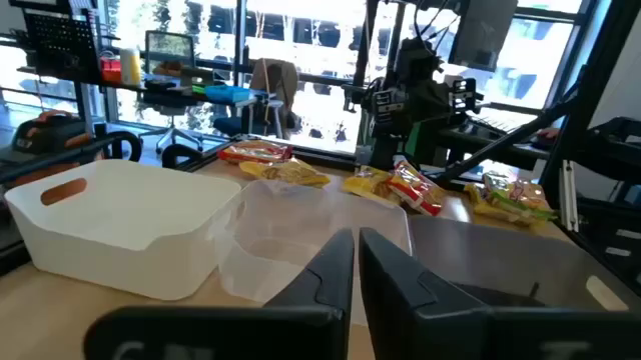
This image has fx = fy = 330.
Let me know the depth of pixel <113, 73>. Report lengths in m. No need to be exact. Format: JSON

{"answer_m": 2.04}

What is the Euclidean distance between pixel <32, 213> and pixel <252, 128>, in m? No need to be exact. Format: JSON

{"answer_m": 2.24}

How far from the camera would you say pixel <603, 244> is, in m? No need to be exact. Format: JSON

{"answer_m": 0.70}

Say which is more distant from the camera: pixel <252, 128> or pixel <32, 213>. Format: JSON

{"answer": "pixel <252, 128>"}

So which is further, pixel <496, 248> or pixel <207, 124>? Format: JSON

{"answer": "pixel <207, 124>"}

